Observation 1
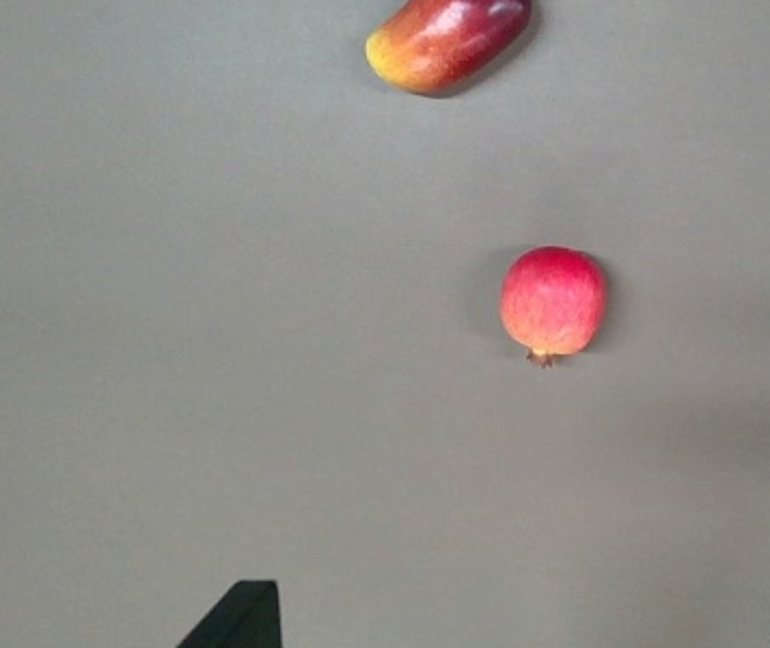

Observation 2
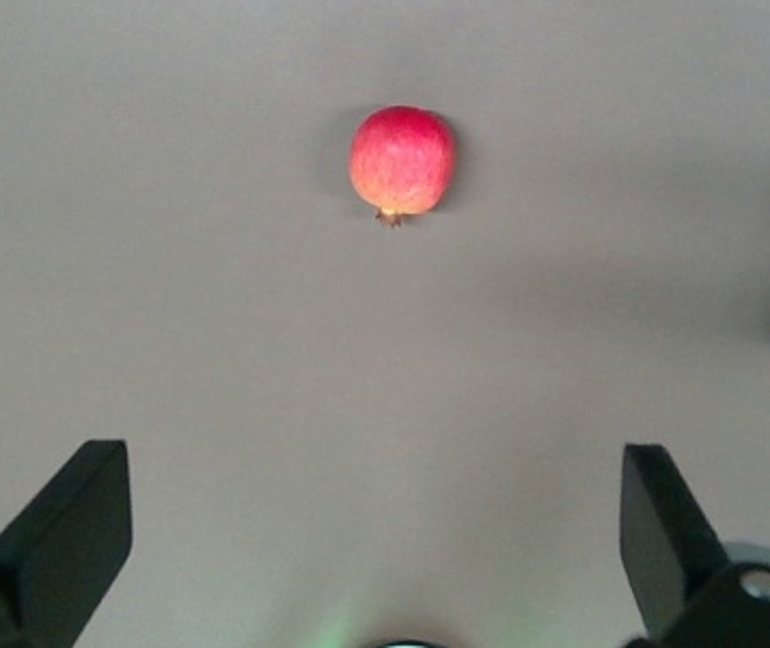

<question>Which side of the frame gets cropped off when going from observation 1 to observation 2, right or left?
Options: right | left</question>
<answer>left</answer>
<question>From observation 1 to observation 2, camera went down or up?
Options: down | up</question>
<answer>down</answer>
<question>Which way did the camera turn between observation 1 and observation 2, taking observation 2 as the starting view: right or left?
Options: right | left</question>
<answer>left</answer>
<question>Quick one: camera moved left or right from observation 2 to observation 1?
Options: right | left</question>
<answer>left</answer>
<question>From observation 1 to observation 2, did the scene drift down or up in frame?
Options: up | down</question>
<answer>up</answer>
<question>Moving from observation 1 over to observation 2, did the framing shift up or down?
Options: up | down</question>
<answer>down</answer>
